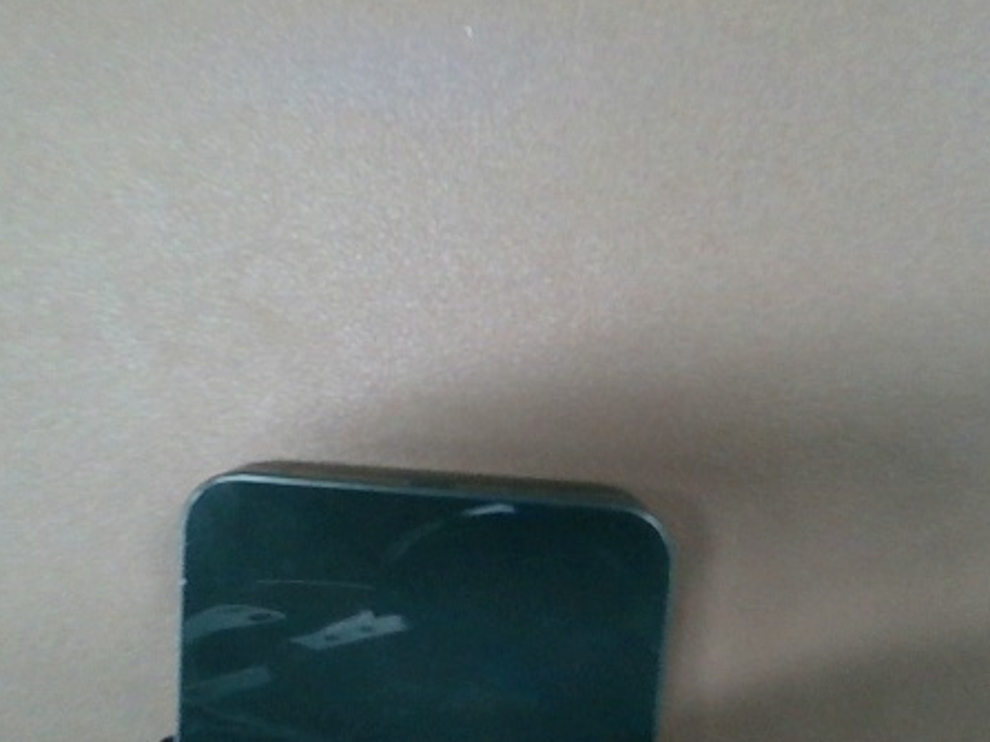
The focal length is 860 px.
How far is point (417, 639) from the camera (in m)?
0.125
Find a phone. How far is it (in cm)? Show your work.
Pixel: (421, 701)
Edges: (179, 719), (653, 738)
Size in pixels = sqrt((653 - 179)**2 + (738 - 719)**2) = 474 px
Real size ~ 7.1 cm
Depth = focal length * real size / size in pixels = 860 * 7.1 / 474 = 12.9 cm
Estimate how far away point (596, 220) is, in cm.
13.3
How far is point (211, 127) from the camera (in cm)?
13.7
